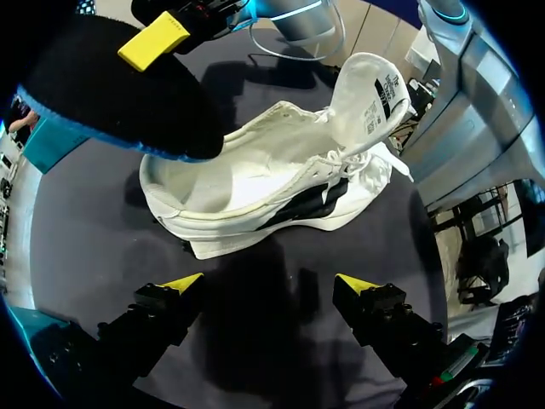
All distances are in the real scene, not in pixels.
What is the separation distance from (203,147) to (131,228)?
0.619 feet

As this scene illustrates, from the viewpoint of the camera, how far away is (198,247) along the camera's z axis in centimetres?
16.7

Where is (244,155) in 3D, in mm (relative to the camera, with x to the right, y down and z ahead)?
(-25, -51, 165)

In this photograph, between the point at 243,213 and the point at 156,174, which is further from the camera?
the point at 243,213

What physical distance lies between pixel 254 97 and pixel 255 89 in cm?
3.1

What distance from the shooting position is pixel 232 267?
0.609 feet

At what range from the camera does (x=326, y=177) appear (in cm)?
12.3

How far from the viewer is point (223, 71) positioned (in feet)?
1.08

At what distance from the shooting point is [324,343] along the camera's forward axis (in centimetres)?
16.1

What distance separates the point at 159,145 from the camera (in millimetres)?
61

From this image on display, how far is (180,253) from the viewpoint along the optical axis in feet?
0.60

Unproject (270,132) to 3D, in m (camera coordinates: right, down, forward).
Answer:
(0.000, -0.066, 0.146)

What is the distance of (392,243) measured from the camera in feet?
0.70

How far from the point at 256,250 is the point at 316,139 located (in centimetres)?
13.4

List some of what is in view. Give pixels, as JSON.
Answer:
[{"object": "shoe", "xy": [256, 196]}]

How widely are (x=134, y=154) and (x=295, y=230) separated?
0.28 m

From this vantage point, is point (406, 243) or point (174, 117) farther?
point (406, 243)

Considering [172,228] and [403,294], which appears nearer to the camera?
[403,294]
